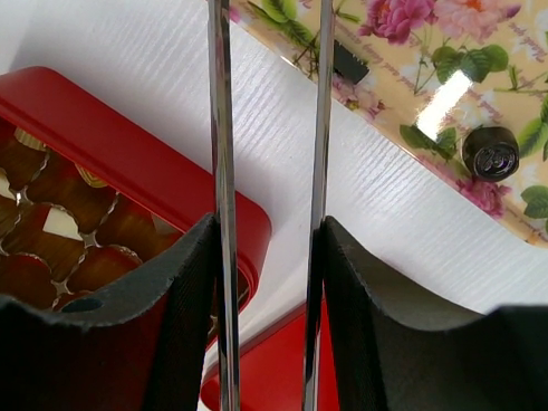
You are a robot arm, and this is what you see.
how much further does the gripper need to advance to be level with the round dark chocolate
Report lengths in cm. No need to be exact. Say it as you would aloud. seven centimetres
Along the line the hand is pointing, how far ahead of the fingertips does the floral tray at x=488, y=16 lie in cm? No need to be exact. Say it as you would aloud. eleven centimetres
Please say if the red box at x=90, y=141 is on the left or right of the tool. left
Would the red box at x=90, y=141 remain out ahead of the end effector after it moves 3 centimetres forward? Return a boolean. true
